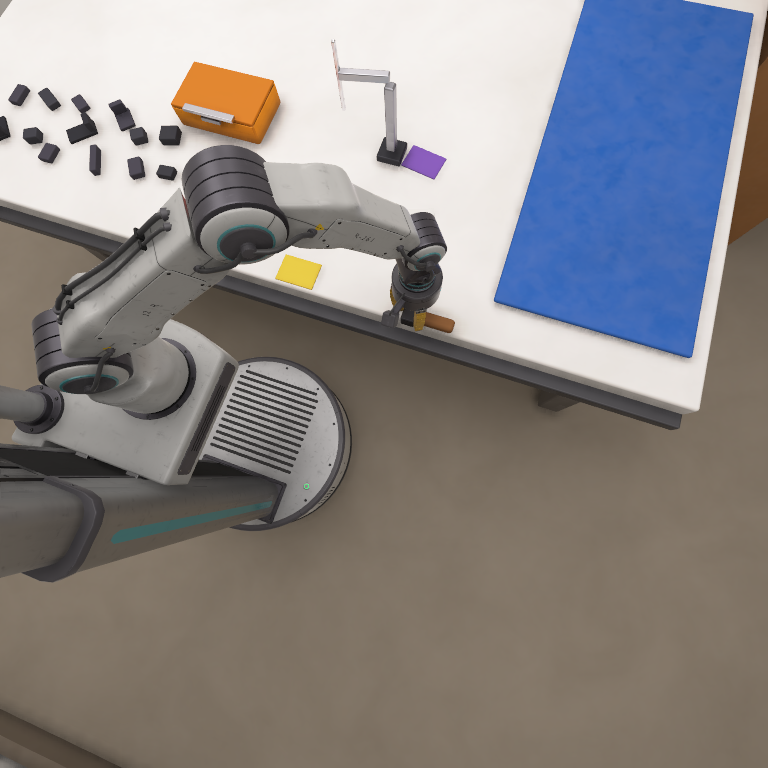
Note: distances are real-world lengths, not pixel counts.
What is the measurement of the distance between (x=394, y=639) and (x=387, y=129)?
152.0 cm

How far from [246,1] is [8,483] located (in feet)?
4.37

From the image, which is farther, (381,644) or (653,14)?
(381,644)

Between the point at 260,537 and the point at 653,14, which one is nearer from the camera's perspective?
the point at 653,14

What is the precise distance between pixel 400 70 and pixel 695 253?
2.728 ft

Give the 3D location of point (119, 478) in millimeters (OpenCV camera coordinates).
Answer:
(-424, 152, 626)

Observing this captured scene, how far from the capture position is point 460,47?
3.309 ft

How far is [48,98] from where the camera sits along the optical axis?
1.01m

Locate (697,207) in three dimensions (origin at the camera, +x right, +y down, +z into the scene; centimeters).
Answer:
(69.0, -38.9, 85.9)

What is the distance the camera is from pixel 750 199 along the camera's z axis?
4.368 feet

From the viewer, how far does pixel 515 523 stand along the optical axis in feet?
4.63

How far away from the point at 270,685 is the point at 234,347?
4.047 ft

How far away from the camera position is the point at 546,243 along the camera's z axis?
33.64 inches

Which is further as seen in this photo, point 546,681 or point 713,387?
point 713,387

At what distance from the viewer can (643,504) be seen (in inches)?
55.44

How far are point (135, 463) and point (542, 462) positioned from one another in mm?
1296

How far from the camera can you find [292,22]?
105.3 cm

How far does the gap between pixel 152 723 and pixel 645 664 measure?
1662 millimetres

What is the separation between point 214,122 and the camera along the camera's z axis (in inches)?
36.52

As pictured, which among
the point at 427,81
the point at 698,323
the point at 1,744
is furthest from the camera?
the point at 1,744

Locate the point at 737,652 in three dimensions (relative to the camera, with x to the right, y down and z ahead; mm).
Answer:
(1170, 888, 1291)

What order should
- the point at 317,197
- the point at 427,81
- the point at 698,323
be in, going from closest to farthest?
the point at 317,197
the point at 698,323
the point at 427,81

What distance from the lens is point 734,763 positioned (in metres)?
1.22
